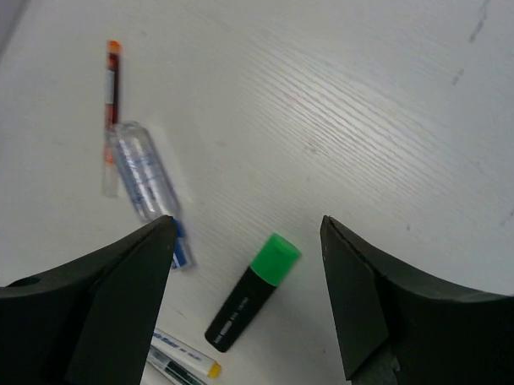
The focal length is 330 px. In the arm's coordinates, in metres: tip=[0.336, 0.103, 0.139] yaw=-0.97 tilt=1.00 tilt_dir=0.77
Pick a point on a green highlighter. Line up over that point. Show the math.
Green highlighter: at (279, 254)
Where the gripper would land: (291, 221)
Offset right in the picture ≈ -0.008 m
Offset up in the picture ≈ -0.025 m
Picture right, in the arm's axes = (cos(yaw), sin(yaw)) = (cos(-0.97), sin(-0.97)) = (0.565, -0.825)
Picture up, in the arm's axes = (-sin(yaw), cos(yaw)) = (0.825, 0.565)
Move = offset right * picture right + offset up * picture up = -0.008 * (0.565, -0.825) + (-0.025) * (0.825, 0.565) = (-0.025, -0.008) m
Target = tip + move = (0.336, 0.103) + (-0.025, -0.008) = (0.311, 0.095) m
Length of the move = sqrt((-0.025)^2 + (-0.008)^2) = 0.026 m
Lined up to begin with (within 0.02 m)? 0.026 >= 0.02, so no
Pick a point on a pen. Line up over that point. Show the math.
Pen: at (110, 184)
Where the gripper would land: (291, 221)
Offset right in the picture ≈ -0.169 m
Offset up in the picture ≈ 0.032 m
Picture right, in the arm's axes = (cos(yaw), sin(yaw)) = (cos(-0.97), sin(-0.97)) = (0.565, -0.825)
Picture up, in the arm's axes = (-sin(yaw), cos(yaw)) = (0.825, 0.565)
Move = offset right * picture right + offset up * picture up = -0.169 * (0.565, -0.825) + 0.032 * (0.825, 0.565) = (-0.069, 0.158) m
Target = tip + move = (0.336, 0.103) + (-0.069, 0.158) = (0.267, 0.261) m
Length of the move = sqrt((-0.069)^2 + 0.158^2) = 0.172 m
Lined up to begin with (within 0.02 m)? 0.172 >= 0.02, so no
